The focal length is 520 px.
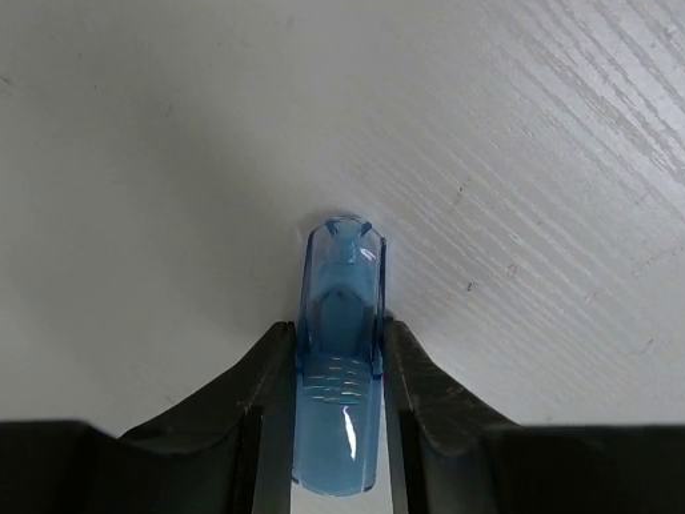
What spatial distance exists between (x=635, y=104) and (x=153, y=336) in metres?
0.14

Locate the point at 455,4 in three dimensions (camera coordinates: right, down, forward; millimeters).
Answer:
(26, -59, 121)

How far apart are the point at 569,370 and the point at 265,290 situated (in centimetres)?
9.2

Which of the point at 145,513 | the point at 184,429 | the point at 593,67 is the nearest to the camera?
the point at 145,513

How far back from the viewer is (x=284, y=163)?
5.32 inches

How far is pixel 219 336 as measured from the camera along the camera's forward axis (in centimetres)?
15.2

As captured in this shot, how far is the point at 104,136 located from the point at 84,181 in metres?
0.01

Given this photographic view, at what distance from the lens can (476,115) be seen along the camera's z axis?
12.9 centimetres

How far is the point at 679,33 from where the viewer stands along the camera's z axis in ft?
0.39

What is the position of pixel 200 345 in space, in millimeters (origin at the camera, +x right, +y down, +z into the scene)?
(-41, 26, 153)

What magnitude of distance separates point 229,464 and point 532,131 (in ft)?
0.35

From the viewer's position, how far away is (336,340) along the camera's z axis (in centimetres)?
13.9

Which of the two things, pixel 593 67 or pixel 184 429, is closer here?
pixel 184 429

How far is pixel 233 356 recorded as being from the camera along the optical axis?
15.4 cm

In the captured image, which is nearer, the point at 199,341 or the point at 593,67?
the point at 593,67

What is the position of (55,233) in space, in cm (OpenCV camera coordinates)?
(-7.8, -0.6, 14.5)

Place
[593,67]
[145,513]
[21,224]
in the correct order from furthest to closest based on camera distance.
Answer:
[21,224], [593,67], [145,513]

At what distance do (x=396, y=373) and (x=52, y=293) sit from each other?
0.10 metres

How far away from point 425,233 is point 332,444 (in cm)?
6.5

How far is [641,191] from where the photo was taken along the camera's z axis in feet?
0.43

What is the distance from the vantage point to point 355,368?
0.463 feet

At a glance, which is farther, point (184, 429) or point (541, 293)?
point (541, 293)

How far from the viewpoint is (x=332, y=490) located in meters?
0.15
